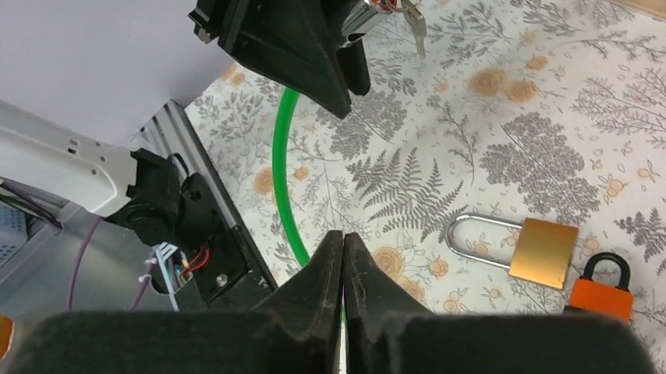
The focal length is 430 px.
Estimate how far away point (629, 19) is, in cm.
44.1
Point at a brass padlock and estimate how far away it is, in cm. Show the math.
Position in the image: (546, 242)
Edges: (449, 225), (569, 259)
Size in pixels = sqrt((569 - 449)^2 + (259 - 225)^2) = 125 px
Physical size: about 11.4 cm
Depth = focal length * physical size / size in pixels = 430 * 11.4 / 125 = 39.2 cm
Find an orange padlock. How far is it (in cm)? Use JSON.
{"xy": [604, 299], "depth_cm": 33.0}
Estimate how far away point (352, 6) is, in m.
0.22
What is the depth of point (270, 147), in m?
0.60
